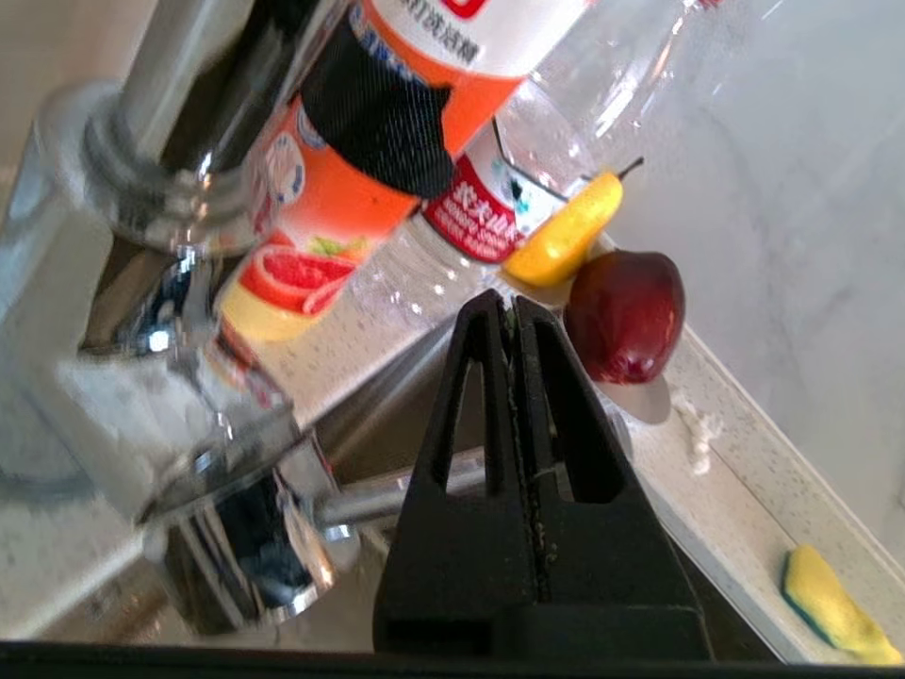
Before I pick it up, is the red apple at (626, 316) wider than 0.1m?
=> Nope.
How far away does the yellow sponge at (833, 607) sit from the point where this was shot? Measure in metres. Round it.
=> The estimated depth of the yellow sponge at (833, 607) from the camera is 0.39m.
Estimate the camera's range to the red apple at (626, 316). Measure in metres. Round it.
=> In this image, the depth of the red apple at (626, 316) is roughly 0.37m.
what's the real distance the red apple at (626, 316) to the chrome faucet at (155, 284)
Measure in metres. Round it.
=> From the red apple at (626, 316) to the chrome faucet at (155, 284) it is 0.30m.
